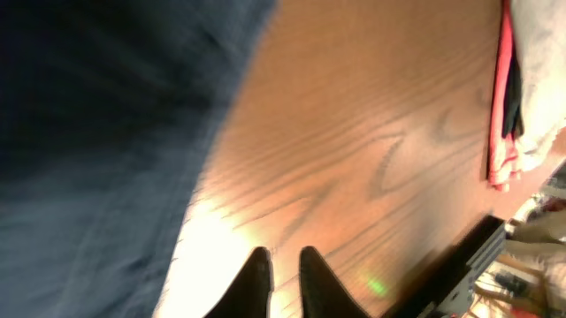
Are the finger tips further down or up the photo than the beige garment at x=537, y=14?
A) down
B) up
A) down
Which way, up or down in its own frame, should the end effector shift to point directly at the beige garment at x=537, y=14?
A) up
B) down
A) up
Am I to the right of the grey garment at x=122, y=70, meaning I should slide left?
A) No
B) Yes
B) Yes
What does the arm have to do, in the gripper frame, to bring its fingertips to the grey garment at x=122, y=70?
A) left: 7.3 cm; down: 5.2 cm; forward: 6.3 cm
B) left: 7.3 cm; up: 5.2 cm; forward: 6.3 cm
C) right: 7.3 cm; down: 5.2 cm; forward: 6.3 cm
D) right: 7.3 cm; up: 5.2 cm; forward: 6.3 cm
B) left: 7.3 cm; up: 5.2 cm; forward: 6.3 cm
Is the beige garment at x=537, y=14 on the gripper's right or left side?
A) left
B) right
B) right
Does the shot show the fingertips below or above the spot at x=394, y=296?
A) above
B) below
A) above
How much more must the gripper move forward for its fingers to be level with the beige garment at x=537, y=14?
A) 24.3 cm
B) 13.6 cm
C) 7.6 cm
A) 24.3 cm
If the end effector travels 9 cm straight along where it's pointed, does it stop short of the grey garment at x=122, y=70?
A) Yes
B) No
B) No
